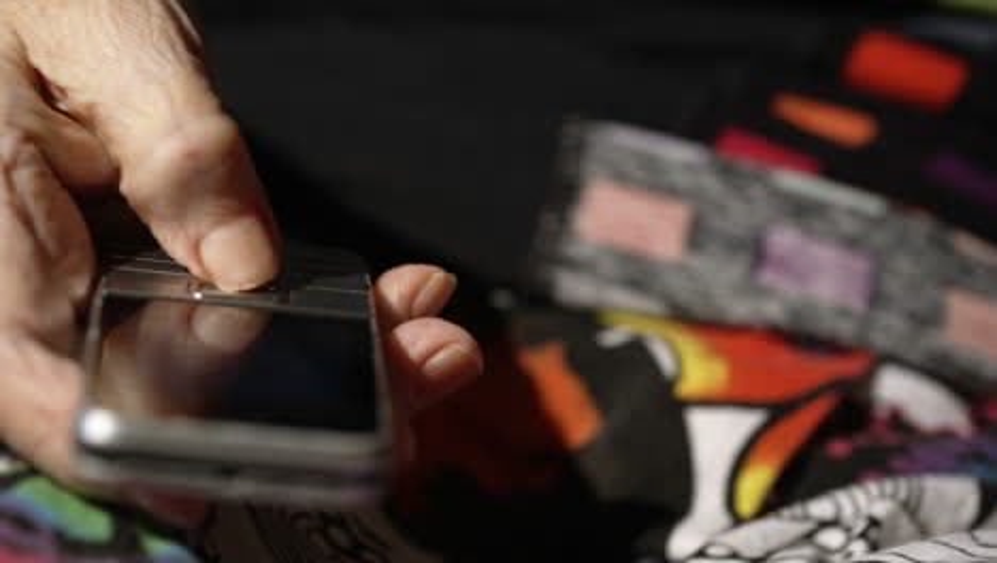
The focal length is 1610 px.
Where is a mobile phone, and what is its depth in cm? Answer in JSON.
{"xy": [237, 382], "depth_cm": 27.7}
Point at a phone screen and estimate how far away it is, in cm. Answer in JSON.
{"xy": [235, 365], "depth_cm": 28.3}
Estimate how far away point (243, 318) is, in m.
0.30
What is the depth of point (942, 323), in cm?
42.2
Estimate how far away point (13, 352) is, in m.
0.28
